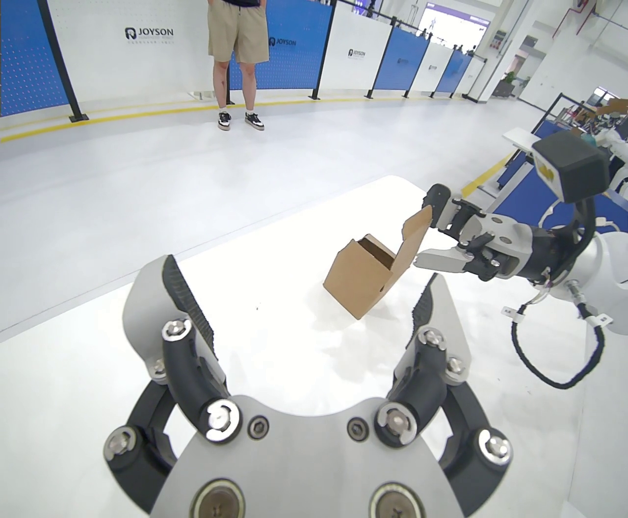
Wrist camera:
(1) What is the depth value of the carton at (360, 286), in m? Just the number.
Solution: 0.327
(2) The spot at (209, 118) vs the spot at (128, 24): is the first one nearer the camera?
Solution: No.
(3) How far is the spot at (422, 211) located from the carton at (360, 286), in m? Just the number.
Solution: 0.124
(4) Not the pixel distance, the real one: how far is the spot at (334, 77) from the spot at (471, 200), in m? Just the number.
Solution: 2.599
(5) Need depth of the spot at (103, 428) from the camera. Report lengths in m. Just the number.
Solution: 0.217
(6) How far does the camera sit from the spot at (422, 211), in m? Just the number.
Solution: 0.270
(7) dist the spot at (103, 428) to the spot at (468, 263), in m? Just the number.
Solution: 0.398
(8) Say the depth of the spot at (468, 263). Report lengths in m. Just the number.
Solution: 0.223
